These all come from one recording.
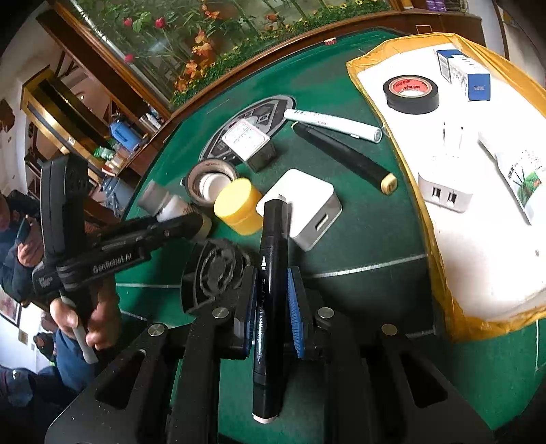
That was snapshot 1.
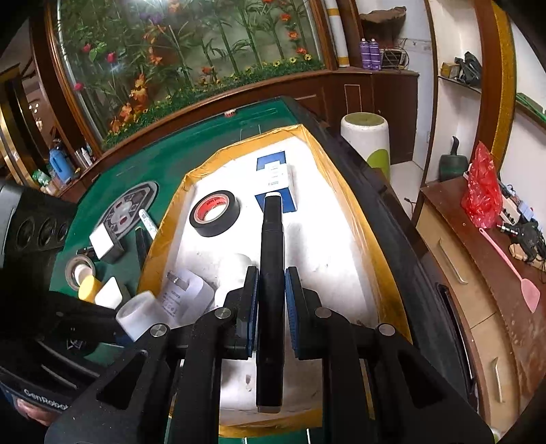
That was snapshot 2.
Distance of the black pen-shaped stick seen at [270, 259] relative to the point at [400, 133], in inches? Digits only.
62.2
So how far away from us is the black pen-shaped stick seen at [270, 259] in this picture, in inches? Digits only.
4.9
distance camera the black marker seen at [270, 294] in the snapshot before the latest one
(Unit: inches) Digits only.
4.3
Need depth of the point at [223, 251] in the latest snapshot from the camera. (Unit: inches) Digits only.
8.3
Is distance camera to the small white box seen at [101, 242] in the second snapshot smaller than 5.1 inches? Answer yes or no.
No.
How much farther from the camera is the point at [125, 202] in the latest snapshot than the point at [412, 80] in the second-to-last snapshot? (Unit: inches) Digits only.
9.5
